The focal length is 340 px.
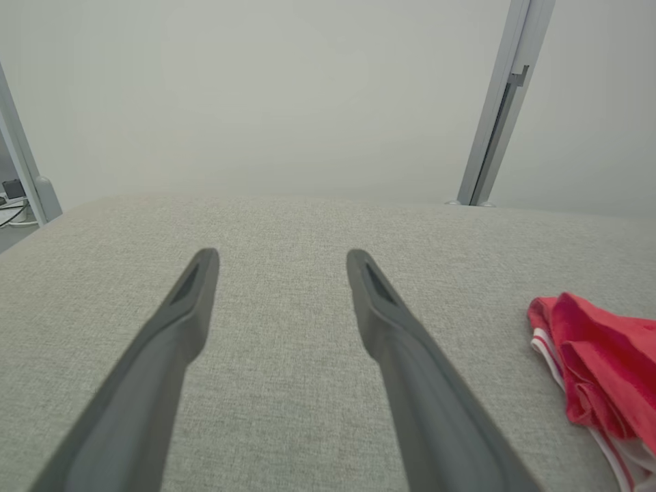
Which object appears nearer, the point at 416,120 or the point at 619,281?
the point at 619,281

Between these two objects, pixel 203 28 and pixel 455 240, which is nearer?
pixel 455 240

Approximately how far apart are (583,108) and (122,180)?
38.71 inches

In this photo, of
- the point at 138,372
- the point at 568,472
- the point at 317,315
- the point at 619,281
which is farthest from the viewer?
the point at 619,281

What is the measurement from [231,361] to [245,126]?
58.2cm

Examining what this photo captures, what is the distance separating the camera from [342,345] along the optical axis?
22.6cm

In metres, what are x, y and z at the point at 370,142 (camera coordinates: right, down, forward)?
(0.085, -0.211, 0.686)

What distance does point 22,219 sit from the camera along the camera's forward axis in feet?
3.327

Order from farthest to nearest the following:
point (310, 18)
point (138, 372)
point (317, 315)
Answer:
1. point (310, 18)
2. point (317, 315)
3. point (138, 372)

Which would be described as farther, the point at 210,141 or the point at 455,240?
the point at 210,141

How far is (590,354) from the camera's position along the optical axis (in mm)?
194

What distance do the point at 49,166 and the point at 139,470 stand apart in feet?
3.295

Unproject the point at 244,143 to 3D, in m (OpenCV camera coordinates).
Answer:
(-0.178, -0.222, 0.698)

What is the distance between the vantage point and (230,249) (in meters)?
0.314

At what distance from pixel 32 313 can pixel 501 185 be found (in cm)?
79.2

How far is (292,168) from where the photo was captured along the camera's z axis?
0.725 m

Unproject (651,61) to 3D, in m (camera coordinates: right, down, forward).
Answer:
(0.557, -0.317, 0.586)

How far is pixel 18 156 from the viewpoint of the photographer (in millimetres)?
747

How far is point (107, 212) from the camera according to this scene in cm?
38.7

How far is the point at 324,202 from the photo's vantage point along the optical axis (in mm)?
424

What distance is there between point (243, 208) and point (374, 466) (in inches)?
12.21

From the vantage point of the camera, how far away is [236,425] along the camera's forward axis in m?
0.175

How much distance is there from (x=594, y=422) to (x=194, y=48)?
2.437 ft
